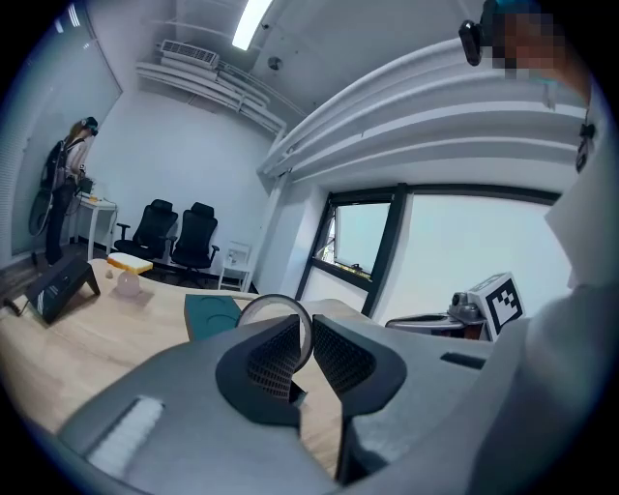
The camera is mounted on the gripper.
Relative to the camera, is pixel [237, 213] nearer than pixel [376, 276]? Write 1 for yes and 0 for no. Answer: 0
Find the distance between pixel [200, 225] and the camera. Roughly is fine. Answer: approx. 186 cm
What depth would a depth sensor at the camera report for pixel [268, 172]? Roughly is fine. Answer: approx. 232 cm
How far away does pixel [408, 176] sit from the point where this was shot? Roughly is fine. Answer: approx. 97 cm
Kindly provide the distance between pixel [237, 213] and pixel [200, 225]. Roughly is fine. Answer: approx. 63 cm
What depth does the camera see pixel [326, 287] at? Roughly is fine. Answer: approx. 161 cm
Tell me the distance from the viewpoint to pixel [368, 252]. Roughly is fine. Answer: approx. 152 cm
